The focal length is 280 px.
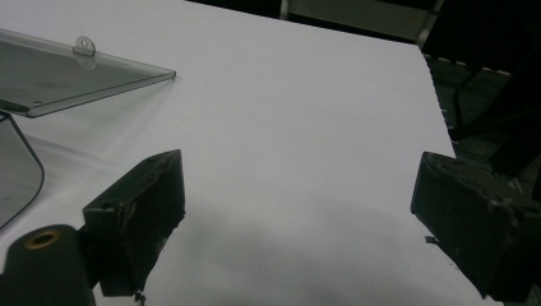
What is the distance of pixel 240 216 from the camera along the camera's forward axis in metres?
0.14

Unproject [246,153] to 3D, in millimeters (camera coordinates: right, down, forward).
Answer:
(-15, 1, 178)

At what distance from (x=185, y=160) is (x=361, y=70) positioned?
20.0 cm

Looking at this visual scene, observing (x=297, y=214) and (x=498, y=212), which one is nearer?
(x=498, y=212)

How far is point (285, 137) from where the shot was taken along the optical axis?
193 mm

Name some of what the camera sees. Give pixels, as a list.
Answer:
- lid (64, 75)

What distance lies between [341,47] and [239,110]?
0.564 feet

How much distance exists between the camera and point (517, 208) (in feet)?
0.20

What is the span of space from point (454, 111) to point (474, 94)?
26.0 centimetres

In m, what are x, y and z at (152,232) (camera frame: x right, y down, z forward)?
(-0.031, 0.021, 0.074)

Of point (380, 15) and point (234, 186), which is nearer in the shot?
point (234, 186)

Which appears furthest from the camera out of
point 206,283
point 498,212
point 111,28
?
point 111,28

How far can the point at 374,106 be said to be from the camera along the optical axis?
23.2 centimetres

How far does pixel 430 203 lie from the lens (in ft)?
0.29

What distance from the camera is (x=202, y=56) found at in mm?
266

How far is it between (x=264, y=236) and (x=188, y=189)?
0.05m

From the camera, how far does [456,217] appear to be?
0.08 meters

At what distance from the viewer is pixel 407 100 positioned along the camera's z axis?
245mm
